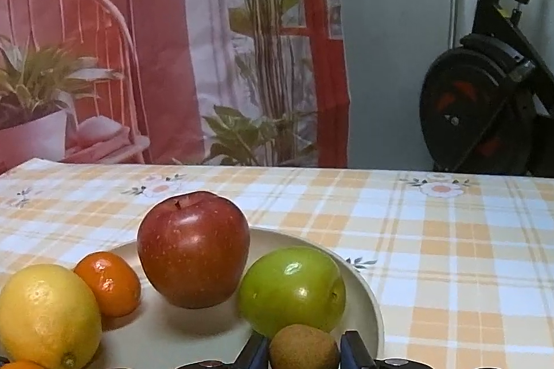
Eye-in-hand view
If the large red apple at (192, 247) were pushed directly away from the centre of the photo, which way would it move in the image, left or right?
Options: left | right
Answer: left
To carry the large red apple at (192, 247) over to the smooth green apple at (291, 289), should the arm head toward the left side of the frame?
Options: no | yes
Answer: no
